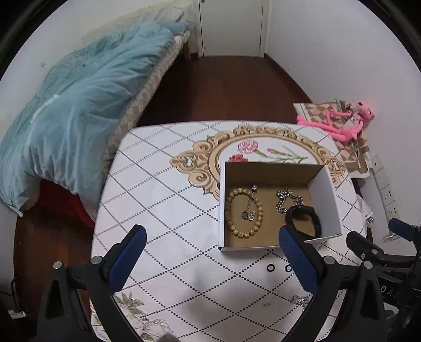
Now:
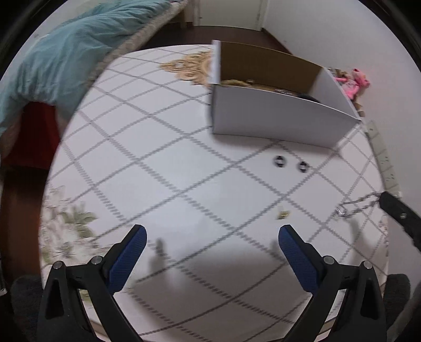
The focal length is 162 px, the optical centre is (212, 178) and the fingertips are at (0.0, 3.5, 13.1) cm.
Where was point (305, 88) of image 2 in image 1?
[305, 180]
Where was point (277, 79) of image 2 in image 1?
[278, 178]
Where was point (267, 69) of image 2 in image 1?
[270, 175]
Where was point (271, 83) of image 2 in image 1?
[273, 181]
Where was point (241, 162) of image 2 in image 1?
[240, 273]
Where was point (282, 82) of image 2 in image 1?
[284, 181]
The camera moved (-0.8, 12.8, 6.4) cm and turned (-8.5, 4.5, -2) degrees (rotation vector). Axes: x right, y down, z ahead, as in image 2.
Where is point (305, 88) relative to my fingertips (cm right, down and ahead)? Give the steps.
In image 1: (305, 180)
Lens distortion: too large to triangulate
Depth ≈ 21.4 cm
Right of the camera ≈ 16.3 cm
Down from the camera ≈ -15.7 cm
Offset = (right, down, depth) − fingertips = (16.3, -15.7, 21.4) − (0.0, 3.5, 13.1) = (16.3, -19.2, 8.3) cm
Is that point where the fingertips would close? no
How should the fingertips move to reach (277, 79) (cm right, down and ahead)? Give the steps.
In image 1: (278, 178)
Lens distortion: too large to triangulate
Depth ≈ 21.0 cm
Right of the camera ≈ 10.6 cm
Down from the camera ≈ -16.2 cm
Offset = (right, down, depth) − fingertips = (10.6, -16.2, 21.0) − (0.0, 3.5, 13.1) = (10.6, -19.7, 7.9) cm
Is that point where the fingertips would close? no
